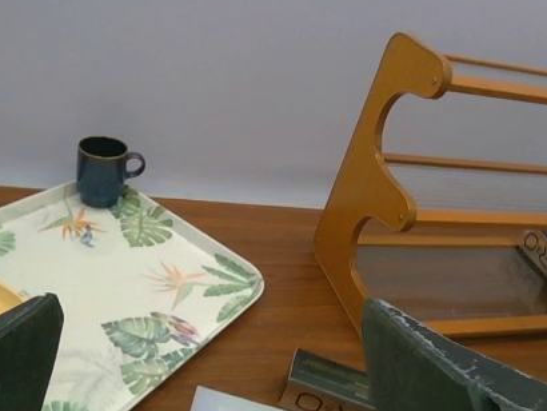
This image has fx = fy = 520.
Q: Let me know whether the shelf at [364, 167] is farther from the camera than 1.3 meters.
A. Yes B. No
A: B.
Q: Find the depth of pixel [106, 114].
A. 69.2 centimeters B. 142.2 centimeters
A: A.
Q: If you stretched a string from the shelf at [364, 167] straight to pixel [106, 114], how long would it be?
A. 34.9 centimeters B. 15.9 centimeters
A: A.
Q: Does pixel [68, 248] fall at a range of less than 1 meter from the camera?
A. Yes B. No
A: A.
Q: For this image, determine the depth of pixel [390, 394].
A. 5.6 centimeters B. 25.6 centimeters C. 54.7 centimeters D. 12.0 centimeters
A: D.
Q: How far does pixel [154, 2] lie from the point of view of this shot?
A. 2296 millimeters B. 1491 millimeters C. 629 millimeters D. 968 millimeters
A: C.
